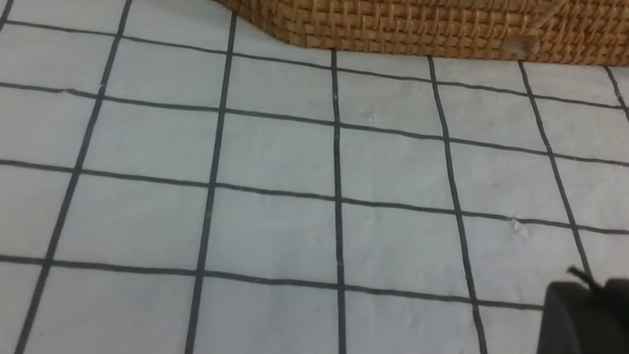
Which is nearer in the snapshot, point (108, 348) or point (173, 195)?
point (108, 348)

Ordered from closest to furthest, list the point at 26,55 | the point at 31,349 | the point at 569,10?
the point at 31,349, the point at 26,55, the point at 569,10

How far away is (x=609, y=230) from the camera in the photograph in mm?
276

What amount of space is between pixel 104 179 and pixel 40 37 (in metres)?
0.081

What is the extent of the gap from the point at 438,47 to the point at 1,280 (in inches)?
8.23

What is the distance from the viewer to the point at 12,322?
8.09 inches

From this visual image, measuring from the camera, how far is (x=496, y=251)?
258 millimetres

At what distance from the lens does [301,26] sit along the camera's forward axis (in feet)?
1.008

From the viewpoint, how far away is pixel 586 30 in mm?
333

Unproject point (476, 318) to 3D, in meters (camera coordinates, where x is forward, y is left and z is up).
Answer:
(0.237, -0.054, -0.047)

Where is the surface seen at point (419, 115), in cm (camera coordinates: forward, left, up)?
(30.1, -4.5, 2.6)

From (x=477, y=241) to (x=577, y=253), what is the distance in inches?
1.54

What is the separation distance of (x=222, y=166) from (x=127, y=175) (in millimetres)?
34

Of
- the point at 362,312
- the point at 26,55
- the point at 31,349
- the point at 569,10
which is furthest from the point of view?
the point at 569,10

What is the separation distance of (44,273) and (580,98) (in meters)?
0.245

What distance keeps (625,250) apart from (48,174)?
0.214 m

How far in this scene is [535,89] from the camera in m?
0.329

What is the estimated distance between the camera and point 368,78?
12.24 inches

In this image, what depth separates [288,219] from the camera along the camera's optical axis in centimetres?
24.9

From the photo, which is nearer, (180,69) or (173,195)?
(173,195)

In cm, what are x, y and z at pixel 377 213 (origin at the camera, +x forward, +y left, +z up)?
(25.9, -2.3, -1.3)

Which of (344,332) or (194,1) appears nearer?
(344,332)

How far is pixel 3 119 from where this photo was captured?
25.4 cm
